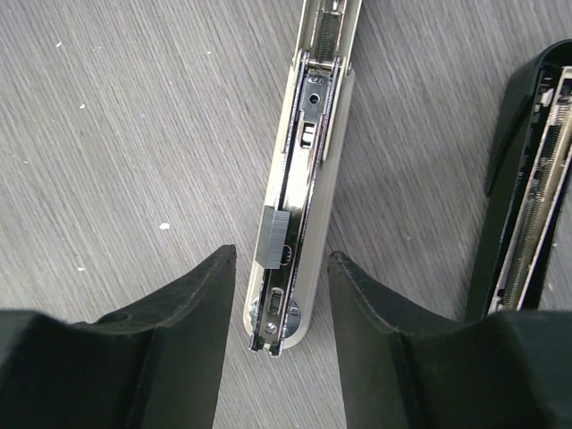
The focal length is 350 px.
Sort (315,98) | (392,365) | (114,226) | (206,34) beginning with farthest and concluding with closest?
(114,226), (206,34), (315,98), (392,365)

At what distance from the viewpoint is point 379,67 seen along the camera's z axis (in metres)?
0.170

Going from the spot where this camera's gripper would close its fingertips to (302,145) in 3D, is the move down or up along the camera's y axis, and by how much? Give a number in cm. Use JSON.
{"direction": "up", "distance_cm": 4.9}

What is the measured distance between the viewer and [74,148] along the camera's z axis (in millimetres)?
198

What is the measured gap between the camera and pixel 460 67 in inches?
6.52

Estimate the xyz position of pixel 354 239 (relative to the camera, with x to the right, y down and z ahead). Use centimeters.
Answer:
(3.5, 1.3, 18.5)

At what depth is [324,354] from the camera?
19.7 centimetres

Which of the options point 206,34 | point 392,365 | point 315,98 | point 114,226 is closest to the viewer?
point 392,365

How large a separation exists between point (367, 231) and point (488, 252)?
56 millimetres

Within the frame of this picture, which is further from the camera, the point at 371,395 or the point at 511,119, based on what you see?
the point at 511,119

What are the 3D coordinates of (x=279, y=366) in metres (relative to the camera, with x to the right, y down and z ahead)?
(-0.005, 0.088, 0.202)

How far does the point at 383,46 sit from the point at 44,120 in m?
0.190

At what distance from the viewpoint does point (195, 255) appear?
0.651ft

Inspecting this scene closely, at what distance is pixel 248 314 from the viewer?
0.191 m

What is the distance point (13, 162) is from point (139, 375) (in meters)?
0.211

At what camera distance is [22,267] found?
0.215 meters

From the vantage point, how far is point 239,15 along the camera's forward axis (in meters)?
0.175

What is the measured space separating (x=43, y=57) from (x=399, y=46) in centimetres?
19.2

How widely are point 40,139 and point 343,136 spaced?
17.3cm

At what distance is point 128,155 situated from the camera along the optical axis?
0.195m

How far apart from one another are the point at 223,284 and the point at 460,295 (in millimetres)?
128

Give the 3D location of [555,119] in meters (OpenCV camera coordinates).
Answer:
(0.108, -0.038, 0.139)

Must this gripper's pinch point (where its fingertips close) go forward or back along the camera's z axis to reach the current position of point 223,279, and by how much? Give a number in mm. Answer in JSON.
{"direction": "back", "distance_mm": 24}

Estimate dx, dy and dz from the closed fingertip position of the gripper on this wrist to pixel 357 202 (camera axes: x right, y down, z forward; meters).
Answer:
(0.039, -0.024, 0.032)

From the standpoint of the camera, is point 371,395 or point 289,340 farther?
point 289,340

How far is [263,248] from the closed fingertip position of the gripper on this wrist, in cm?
1.5

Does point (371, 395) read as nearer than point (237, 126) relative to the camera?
Yes
